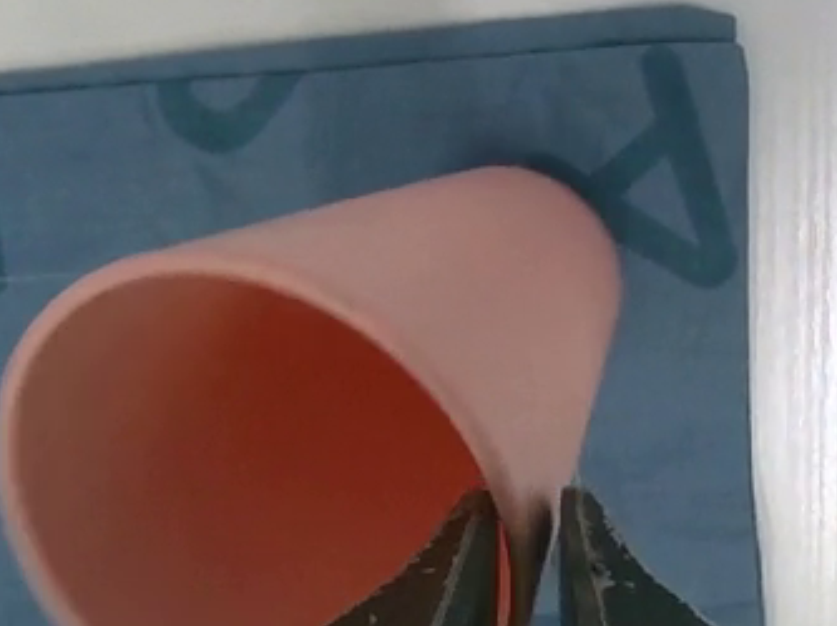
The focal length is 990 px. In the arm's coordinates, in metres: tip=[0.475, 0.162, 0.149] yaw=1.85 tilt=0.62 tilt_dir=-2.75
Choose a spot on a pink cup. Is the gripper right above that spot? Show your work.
Pink cup: at (245, 416)
Going straight down, the gripper lands at: (525, 501)
Error right in the picture: about -0.061 m
Error up in the picture: about -0.002 m
Picture right, in the arm's axes = (cos(yaw), sin(yaw)) = (cos(1.85), sin(1.85)) = (-0.276, 0.961)
Picture up, in the arm's axes = (-sin(yaw), cos(yaw)) = (-0.961, -0.276)
Move = error right * picture right + error up * picture up = -0.061 * (-0.276, 0.961) + (-0.002) * (-0.961, -0.276) = (0.019, -0.058) m
New position = tip + move = (0.475, 0.162) + (0.019, -0.058) = (0.494, 0.104) m
Length of the move = sqrt(0.019^2 + (-0.058)^2) = 0.061 m
Lined up (within 0.02 m)? 0.061 >= 0.02, so no
